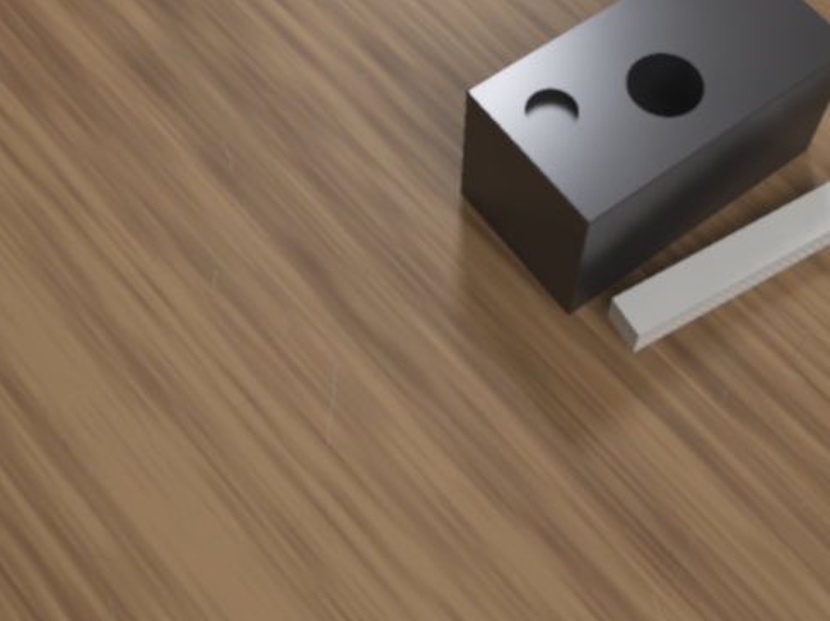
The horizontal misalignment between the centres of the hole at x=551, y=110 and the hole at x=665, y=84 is 0.031 m.
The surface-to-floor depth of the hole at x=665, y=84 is 0.020 m.
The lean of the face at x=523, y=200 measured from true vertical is 0 degrees.
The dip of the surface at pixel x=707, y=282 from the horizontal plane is 0 degrees.
